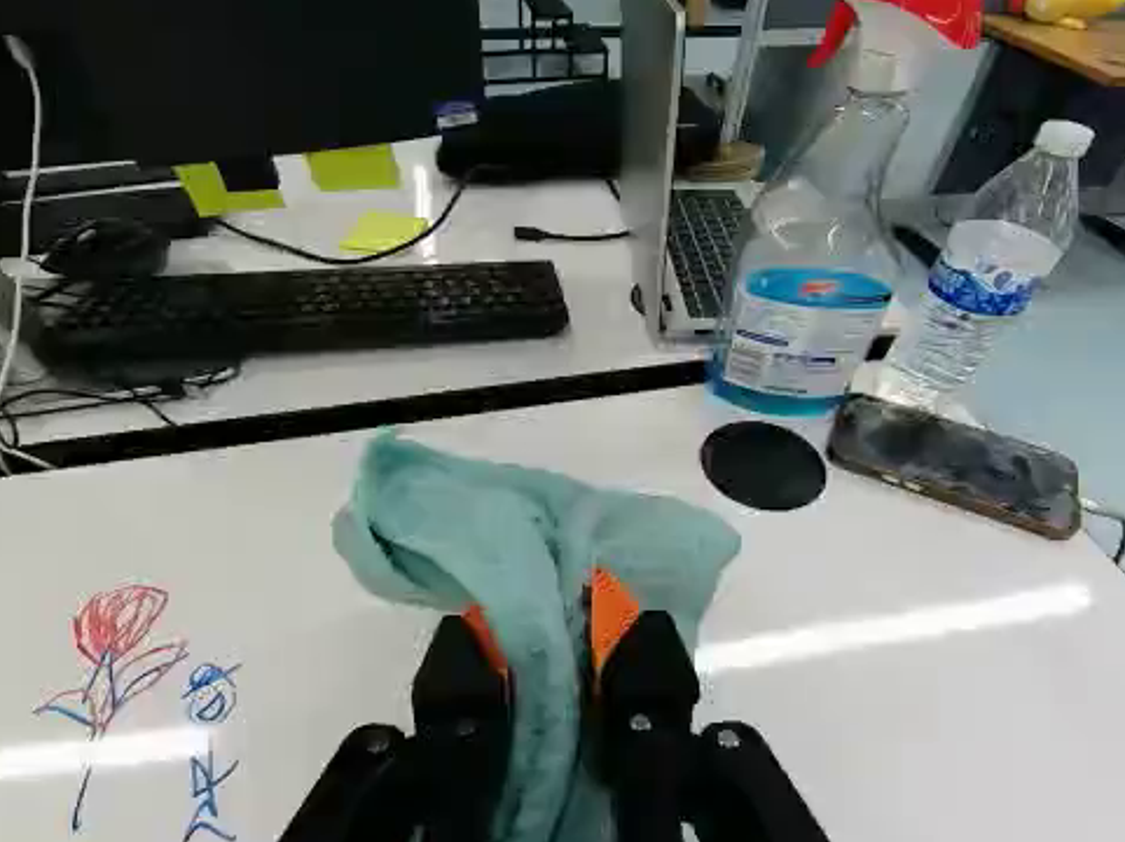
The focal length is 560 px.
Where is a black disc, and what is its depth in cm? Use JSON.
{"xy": [763, 466], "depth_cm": 41.3}
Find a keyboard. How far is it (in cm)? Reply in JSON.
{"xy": [305, 312], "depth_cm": 48.4}
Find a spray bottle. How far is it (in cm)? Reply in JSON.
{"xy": [808, 270], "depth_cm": 36.0}
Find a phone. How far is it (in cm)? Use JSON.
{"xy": [955, 466], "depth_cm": 39.8}
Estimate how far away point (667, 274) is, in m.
0.540
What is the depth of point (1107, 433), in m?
1.497
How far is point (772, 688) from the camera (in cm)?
30.9
